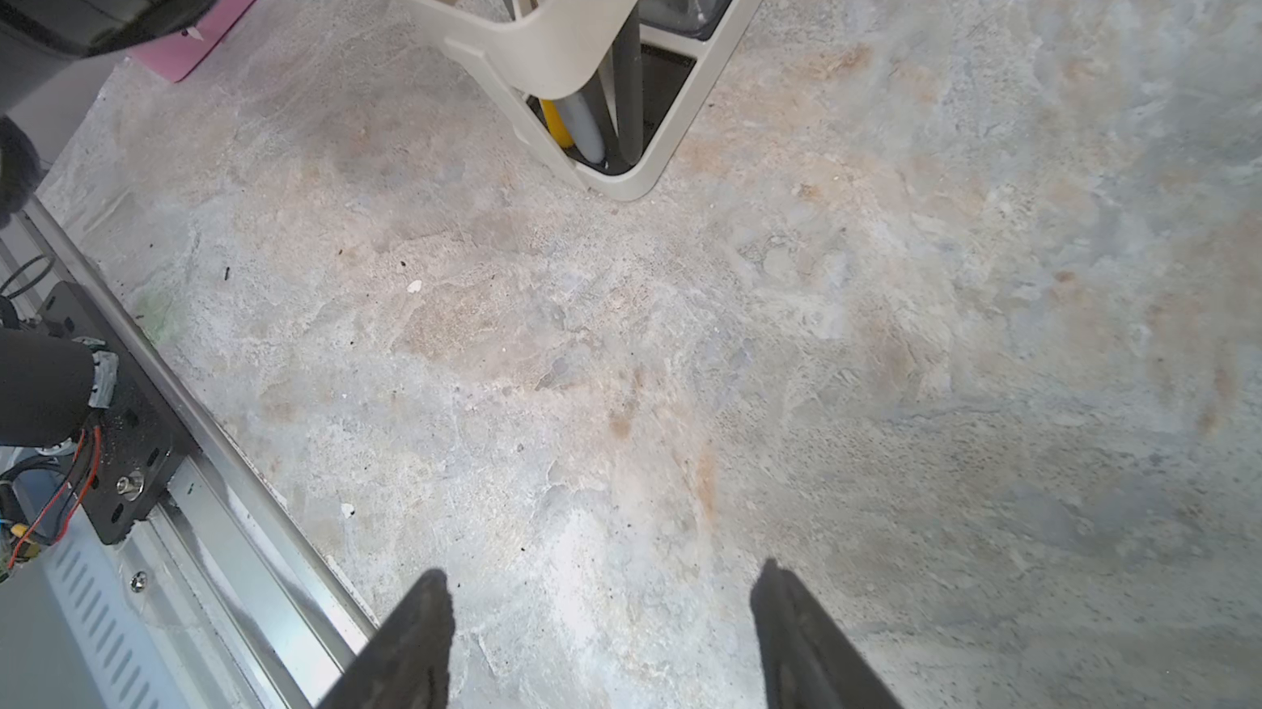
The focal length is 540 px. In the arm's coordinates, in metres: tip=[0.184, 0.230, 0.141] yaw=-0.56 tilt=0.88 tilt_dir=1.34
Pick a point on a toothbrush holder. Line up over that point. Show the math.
Toothbrush holder: pixel (584, 28)
Where the gripper would land: (728, 543)
Gap right in the picture ≈ -0.020 m
Gap up in the picture ≈ 0.149 m
Picture right, in the arm's axes = (cos(yaw), sin(yaw)) = (cos(-0.56), sin(-0.56)) = (0.847, -0.531)
Picture up, in the arm's axes = (-sin(yaw), cos(yaw)) = (0.531, 0.847)
Move = gap right × picture right + gap up × picture up = -0.020 × (0.847, -0.531) + 0.149 × (0.531, 0.847) = (0.062, 0.137) m
Goal = tip + move = (0.184, 0.230) + (0.062, 0.137) = (0.246, 0.367) m
Length of the move = √(0.062² + 0.137²) = 0.150 m
Already lined up (within 0.02 m)? 0.150 ≥ 0.02, so no
